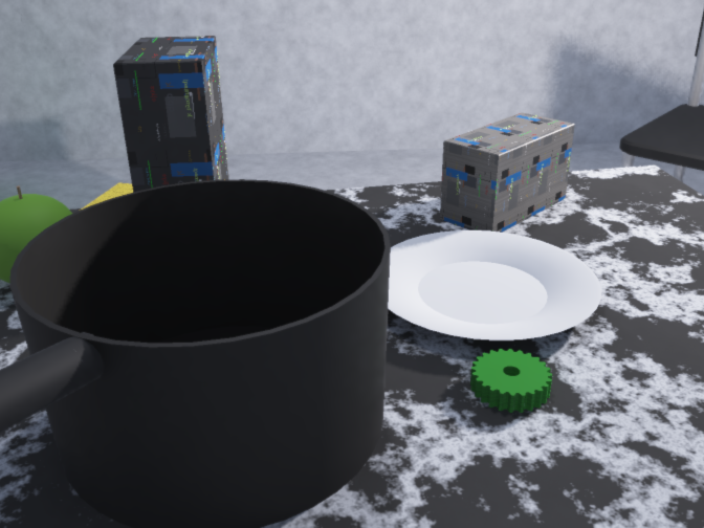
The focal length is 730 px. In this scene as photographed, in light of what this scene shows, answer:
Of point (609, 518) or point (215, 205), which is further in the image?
point (215, 205)

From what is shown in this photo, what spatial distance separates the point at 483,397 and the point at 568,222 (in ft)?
0.980

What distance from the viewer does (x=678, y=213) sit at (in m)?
0.716

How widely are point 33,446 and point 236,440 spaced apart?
0.160 meters

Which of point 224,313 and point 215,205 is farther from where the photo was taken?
point 224,313

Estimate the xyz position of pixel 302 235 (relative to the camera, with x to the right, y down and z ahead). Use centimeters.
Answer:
(-3.3, -1.9, 49.0)

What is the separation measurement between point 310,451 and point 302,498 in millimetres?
30

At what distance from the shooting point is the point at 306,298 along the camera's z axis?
510 millimetres

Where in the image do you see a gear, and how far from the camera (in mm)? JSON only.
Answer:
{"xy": [510, 380], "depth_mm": 457}

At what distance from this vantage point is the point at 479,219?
67.3 centimetres

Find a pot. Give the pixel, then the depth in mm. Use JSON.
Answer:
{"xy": [187, 401], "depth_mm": 326}

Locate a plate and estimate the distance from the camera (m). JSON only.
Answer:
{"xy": [489, 285], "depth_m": 0.584}

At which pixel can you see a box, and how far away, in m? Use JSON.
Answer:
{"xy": [505, 172], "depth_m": 0.651}

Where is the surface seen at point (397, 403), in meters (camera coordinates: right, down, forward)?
(0.028, 0.087, 0.459)

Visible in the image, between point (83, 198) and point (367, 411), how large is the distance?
7.980ft

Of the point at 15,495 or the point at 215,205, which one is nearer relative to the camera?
the point at 15,495

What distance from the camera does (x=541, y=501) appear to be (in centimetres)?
38.5

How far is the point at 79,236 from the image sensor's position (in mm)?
444

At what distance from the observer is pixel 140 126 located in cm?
53.2

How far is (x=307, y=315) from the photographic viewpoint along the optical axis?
20.31 inches

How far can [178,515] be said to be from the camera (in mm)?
360
